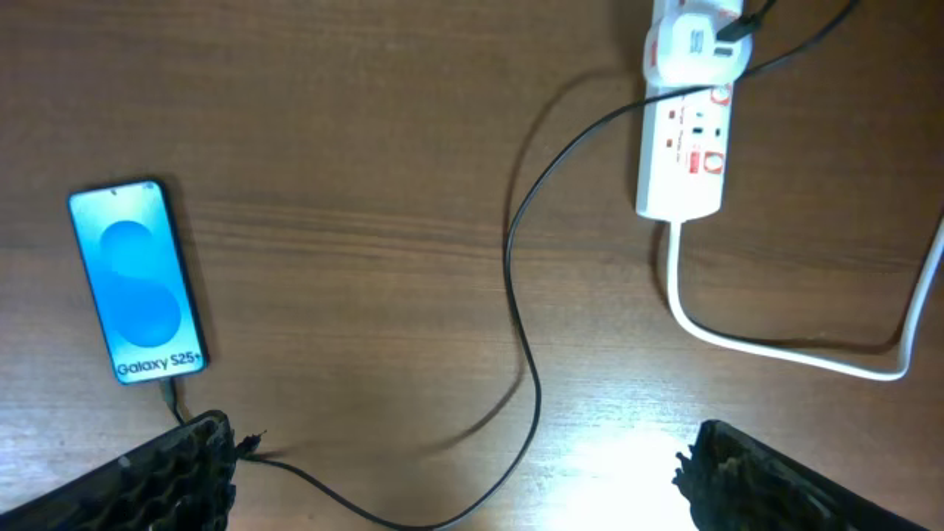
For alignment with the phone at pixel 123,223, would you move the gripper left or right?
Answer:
left
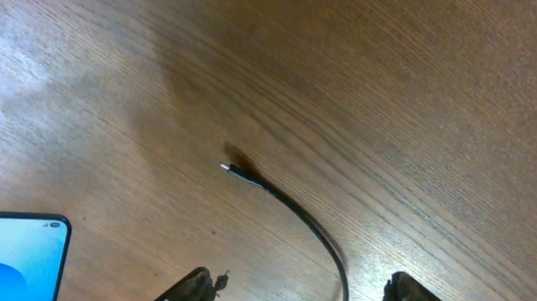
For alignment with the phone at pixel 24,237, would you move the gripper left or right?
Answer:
left
